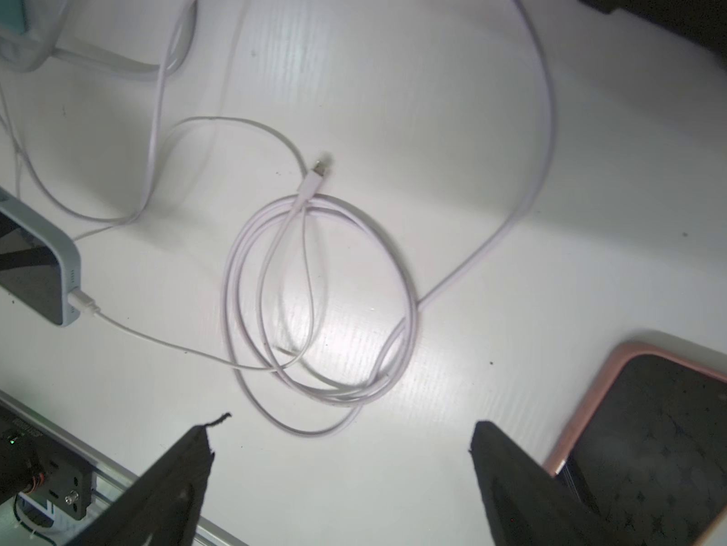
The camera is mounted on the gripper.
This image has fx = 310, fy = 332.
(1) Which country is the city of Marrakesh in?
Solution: Morocco
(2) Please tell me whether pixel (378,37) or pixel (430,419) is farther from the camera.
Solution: pixel (430,419)
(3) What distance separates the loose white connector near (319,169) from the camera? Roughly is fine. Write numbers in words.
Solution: twenty centimetres
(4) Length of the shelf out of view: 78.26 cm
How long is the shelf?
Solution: The shelf is 78.26 cm long.
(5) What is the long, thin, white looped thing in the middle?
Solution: It is a coiled cable.
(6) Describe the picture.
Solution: A coiled white cable lies on a white table between a plugged-in device on the left and a pink-rimmed dark object on the right, with two dark gripper fingers at the bottom.
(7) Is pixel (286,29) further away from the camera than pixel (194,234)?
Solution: nope
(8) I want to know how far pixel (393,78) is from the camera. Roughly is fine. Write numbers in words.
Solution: nineteen centimetres
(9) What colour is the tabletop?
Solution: The tabletop is white.
